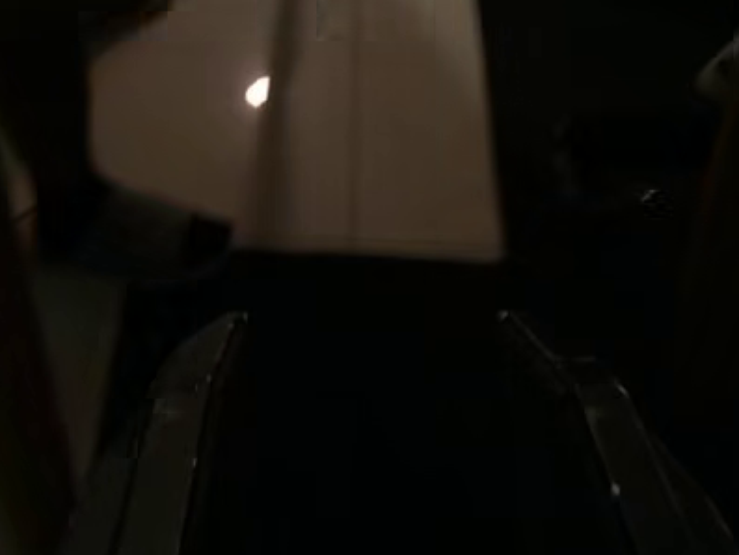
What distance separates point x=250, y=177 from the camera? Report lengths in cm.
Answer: 98.5 centimetres.
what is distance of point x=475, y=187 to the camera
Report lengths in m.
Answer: 1.013 metres.
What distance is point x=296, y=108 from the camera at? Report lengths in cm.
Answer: 105.9 centimetres.
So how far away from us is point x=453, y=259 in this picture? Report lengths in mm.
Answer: 944 millimetres.
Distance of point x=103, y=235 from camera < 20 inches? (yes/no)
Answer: No.
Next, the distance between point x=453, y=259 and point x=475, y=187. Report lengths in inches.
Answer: 5.0 inches.
